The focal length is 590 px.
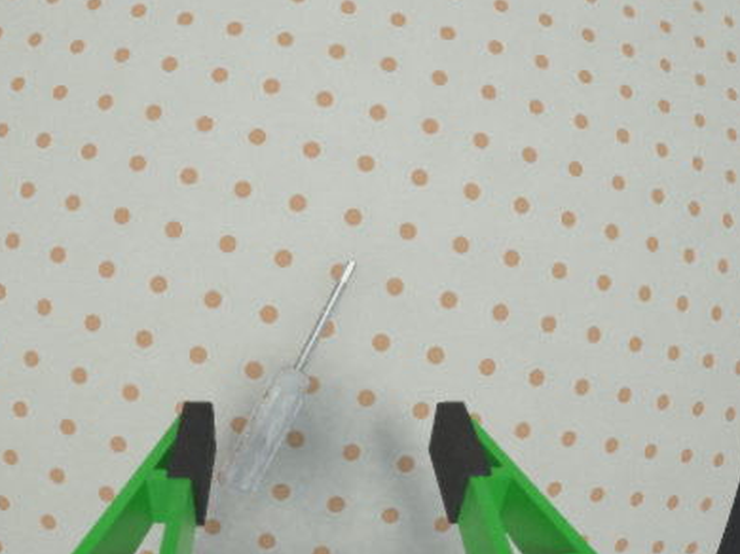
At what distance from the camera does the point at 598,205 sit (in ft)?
0.94

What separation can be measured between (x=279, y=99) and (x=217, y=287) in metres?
0.09

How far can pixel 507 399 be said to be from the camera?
0.27 m

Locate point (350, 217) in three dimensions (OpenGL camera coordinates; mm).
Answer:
(-9, 27, -269)

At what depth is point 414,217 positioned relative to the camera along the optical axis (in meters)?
0.27

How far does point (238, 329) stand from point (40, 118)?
0.14 meters

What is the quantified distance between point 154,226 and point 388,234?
0.352 ft

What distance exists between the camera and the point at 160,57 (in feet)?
0.86

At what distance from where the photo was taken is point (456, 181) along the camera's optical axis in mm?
276

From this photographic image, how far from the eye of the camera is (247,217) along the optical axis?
0.861ft

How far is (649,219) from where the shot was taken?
0.29m

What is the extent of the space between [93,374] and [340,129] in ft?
0.53

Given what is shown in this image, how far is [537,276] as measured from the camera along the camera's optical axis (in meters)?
0.28

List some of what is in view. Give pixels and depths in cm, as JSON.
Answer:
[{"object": "screwdriver", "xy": [276, 408], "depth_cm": 24.4}]

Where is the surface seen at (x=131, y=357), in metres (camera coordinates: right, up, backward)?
(-0.107, -0.038, -0.252)
